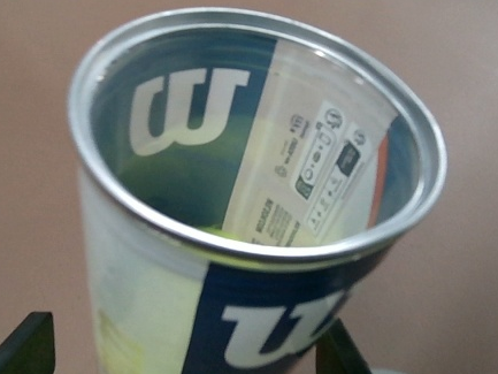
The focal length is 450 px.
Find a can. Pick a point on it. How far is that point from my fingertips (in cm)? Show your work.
Where the fingertips would meet: at (186, 341), depth: about 16.4 cm
Can: at (260, 159), depth: about 16.0 cm
Forward = object depth - fingertip depth = 16.0 - 16.4 = -0.4 cm
Right of the fingertips: about 2.7 cm
Down from the fingertips: about -6.7 cm
Total distance = sqrt(forward^2 + right^2 + down^2) = sqrt((-0.4)^2 + 2.7^2 + (-6.7)^2) = 7.2 cm
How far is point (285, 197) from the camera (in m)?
0.160
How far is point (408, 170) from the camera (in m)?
0.116
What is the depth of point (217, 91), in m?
0.148
